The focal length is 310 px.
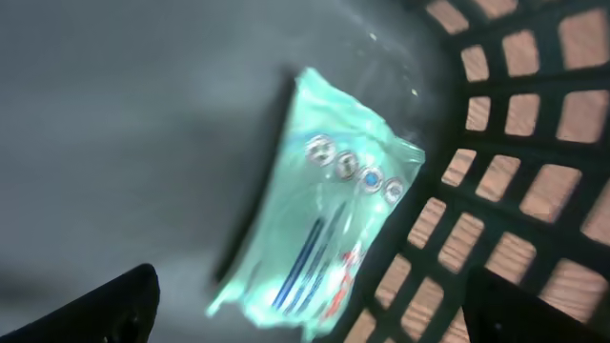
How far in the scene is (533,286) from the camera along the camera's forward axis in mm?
109

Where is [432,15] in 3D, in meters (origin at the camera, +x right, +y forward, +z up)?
(0.059, 0.144, 0.073)

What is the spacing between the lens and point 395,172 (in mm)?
157

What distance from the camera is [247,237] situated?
15.5 centimetres

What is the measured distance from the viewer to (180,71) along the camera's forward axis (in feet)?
0.469

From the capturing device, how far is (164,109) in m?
0.145

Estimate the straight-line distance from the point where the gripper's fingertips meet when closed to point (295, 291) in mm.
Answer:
64

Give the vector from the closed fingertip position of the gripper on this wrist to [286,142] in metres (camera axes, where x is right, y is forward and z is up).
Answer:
(-0.008, 0.046, 0.047)

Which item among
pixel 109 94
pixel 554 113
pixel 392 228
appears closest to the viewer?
pixel 554 113

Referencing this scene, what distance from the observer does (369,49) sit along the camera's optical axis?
160 mm

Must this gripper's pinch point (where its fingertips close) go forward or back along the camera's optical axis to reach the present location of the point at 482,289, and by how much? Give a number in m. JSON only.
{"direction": "back", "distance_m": 0.018}

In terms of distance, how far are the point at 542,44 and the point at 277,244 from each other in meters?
0.137

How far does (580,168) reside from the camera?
108 millimetres

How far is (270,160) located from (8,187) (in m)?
0.118

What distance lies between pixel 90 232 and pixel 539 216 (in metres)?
0.196

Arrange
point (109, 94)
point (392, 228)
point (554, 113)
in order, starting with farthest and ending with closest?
1. point (392, 228)
2. point (109, 94)
3. point (554, 113)

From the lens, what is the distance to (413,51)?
161 millimetres

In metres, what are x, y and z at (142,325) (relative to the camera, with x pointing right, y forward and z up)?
(-0.047, 0.087, -0.044)

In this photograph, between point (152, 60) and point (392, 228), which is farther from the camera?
point (392, 228)

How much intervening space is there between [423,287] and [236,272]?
0.090m

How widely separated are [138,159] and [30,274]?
3.01 inches

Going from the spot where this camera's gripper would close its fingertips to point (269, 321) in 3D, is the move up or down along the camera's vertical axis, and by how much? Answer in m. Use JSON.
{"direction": "down", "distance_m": 0.044}

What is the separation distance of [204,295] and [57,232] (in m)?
0.077

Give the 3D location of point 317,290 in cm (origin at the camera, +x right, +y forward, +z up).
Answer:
(0.6, 15.6, -5.9)

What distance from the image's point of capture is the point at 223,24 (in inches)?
5.62

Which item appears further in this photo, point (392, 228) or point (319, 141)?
point (392, 228)

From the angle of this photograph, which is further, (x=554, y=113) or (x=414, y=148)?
(x=414, y=148)
